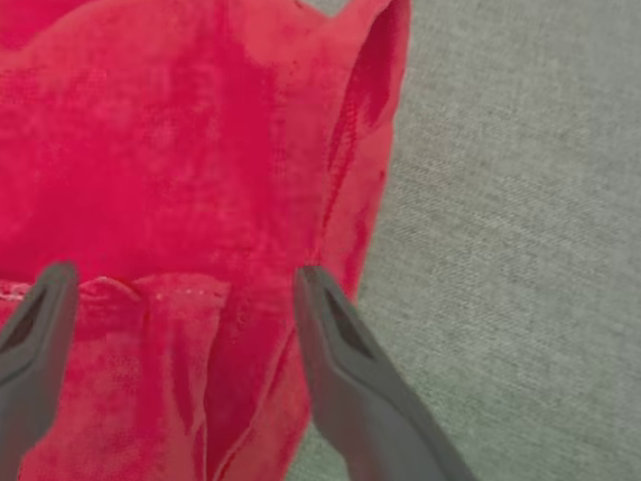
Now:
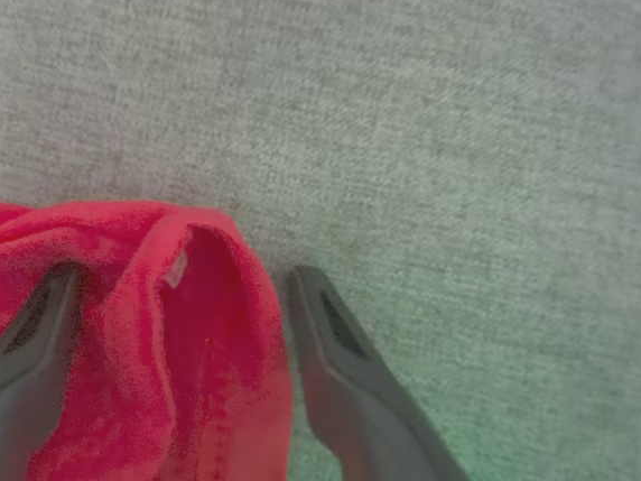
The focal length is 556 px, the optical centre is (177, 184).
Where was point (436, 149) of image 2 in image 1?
[512, 280]
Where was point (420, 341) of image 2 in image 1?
[494, 413]
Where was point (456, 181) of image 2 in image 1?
[526, 304]
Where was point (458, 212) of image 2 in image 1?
[526, 326]
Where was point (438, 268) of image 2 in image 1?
[510, 363]
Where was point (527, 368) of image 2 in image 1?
[572, 449]
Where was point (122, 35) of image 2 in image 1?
hidden
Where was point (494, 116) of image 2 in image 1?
[554, 265]
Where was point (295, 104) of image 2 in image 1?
[416, 230]
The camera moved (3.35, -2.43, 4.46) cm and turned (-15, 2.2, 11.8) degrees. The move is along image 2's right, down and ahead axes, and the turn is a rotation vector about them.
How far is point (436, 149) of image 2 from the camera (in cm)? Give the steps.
Same point in image 1: (512, 280)
Lens distortion: small
Without the rotation = (512, 280) rotated by (15, -2.2, -11.8) degrees = (483, 67)
Disparity in y = 67 − 149 = -82 px
Pixels from centre = 67 − 184 = -117 px
Depth = (focal length × move down − pixels from centre × move ahead) / disparity = (556 × (-2.43) − (-117) × 4.46) / (-82) = (-1351.08 − (-521.82)) / (-82) = -829.26 / (-82) = 10.1 cm
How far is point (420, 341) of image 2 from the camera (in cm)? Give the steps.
Same point in image 1: (494, 413)
Lens distortion: small
Without the rotation = (494, 413) rotated by (15, -2.2, -11.8) degrees = (473, 193)
Disparity in y = 193 − 341 = -148 px
Pixels from centre = 193 − 184 = 9 px
Depth = (focal length × move down − pixels from centre × move ahead) / disparity = (556 × (-2.43) − 9 × 4.46) / (-148) = (-1351.08 − 40.14) / (-148) = -1391.22 / (-148) = 9.4 cm
